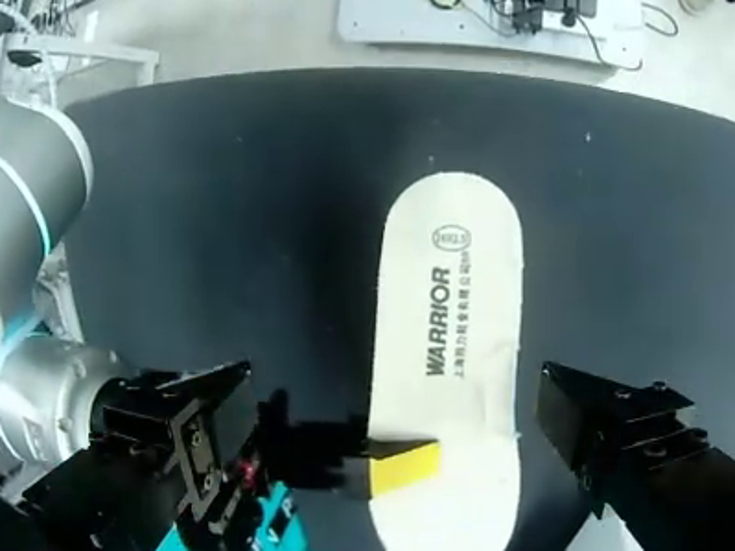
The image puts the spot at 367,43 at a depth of 0.885 m.
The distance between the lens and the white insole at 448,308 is 0.175 m.
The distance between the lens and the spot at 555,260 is 0.281 m.
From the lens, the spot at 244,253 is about 0.368 m away.
